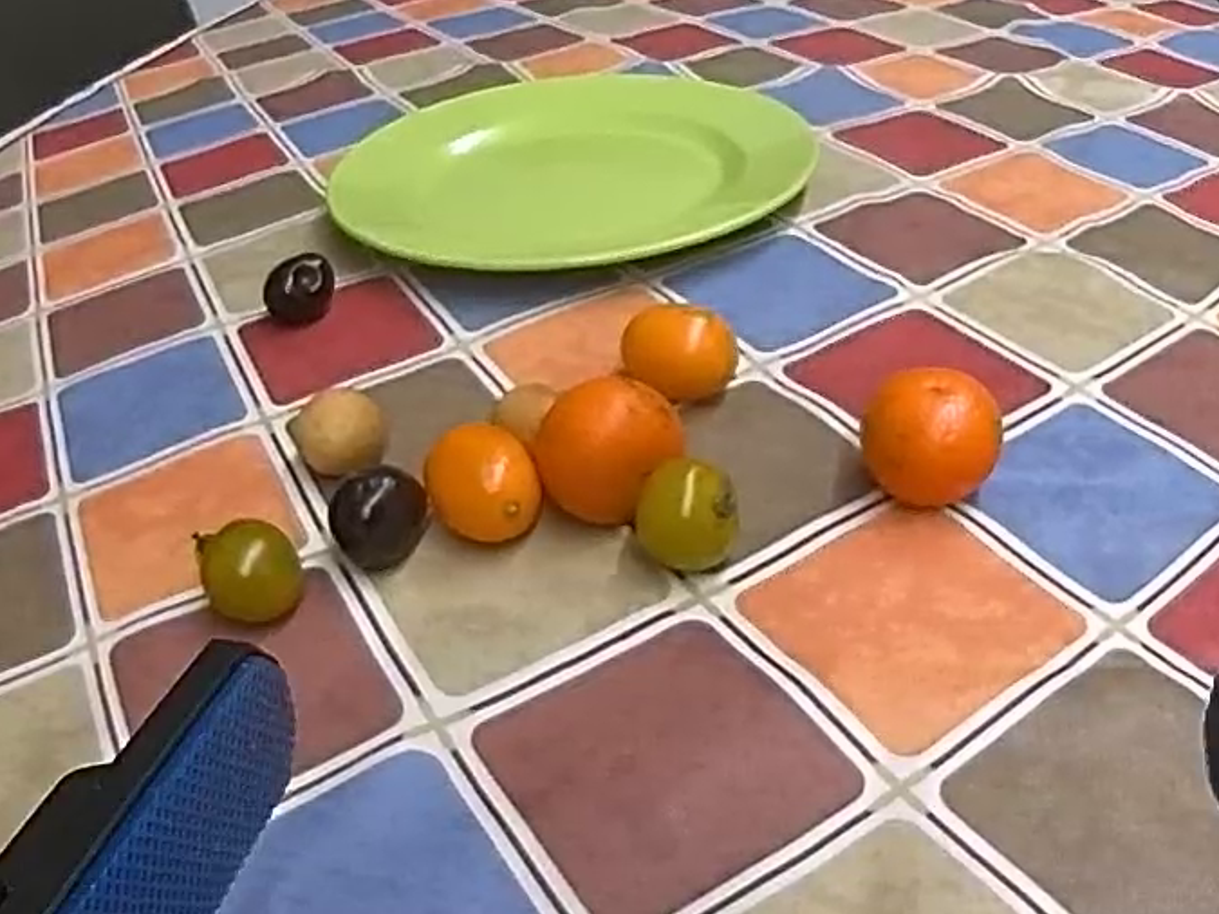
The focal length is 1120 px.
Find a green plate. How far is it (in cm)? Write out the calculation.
Pixel: (576, 168)
Endpoints: (330, 192), (816, 153)
Apparent span = √((816 - 330)² + (192 - 153)²) = 488 px
True span ≈ 21.6 cm
Distance from the camera = focal length · true span / apparent span = 1120 · 21.6 / 488 = 49.6 cm
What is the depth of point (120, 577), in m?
0.279
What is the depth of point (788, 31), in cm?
73.3
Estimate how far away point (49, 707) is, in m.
0.235
